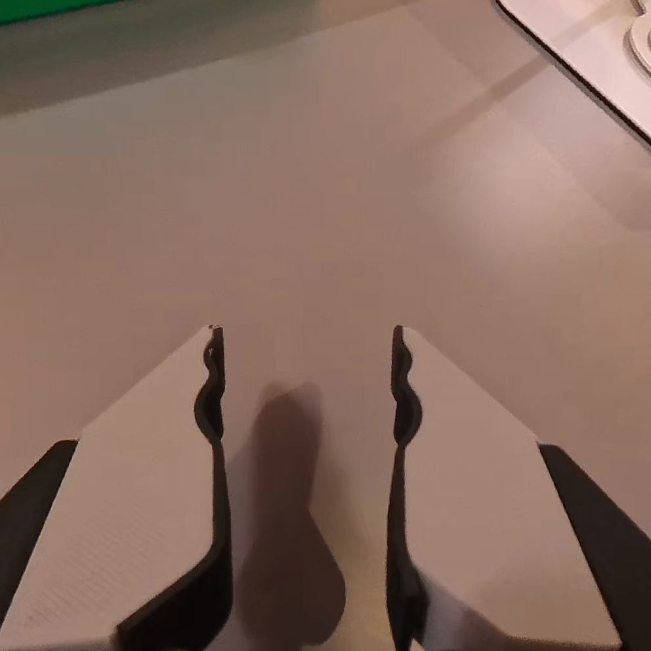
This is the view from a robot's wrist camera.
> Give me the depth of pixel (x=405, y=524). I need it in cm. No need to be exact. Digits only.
7
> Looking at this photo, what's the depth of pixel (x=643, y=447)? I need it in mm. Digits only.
202
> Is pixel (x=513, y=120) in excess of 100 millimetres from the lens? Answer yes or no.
yes
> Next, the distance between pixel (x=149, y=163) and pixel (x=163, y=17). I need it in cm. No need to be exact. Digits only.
10
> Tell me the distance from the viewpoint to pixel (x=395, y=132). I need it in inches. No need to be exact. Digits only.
10
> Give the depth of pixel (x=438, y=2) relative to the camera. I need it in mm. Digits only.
334
